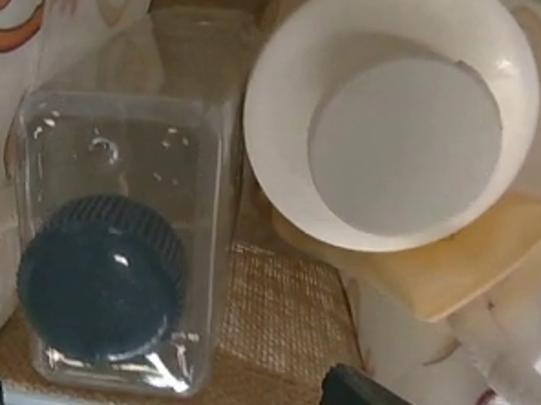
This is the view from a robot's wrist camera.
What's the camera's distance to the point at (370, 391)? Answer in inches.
5.0 in

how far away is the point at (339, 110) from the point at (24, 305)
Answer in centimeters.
7.8 cm

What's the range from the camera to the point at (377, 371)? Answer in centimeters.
22.5 cm

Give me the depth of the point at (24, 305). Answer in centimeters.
14.4 cm

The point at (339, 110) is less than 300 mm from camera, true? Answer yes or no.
yes

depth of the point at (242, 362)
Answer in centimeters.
20.5 cm

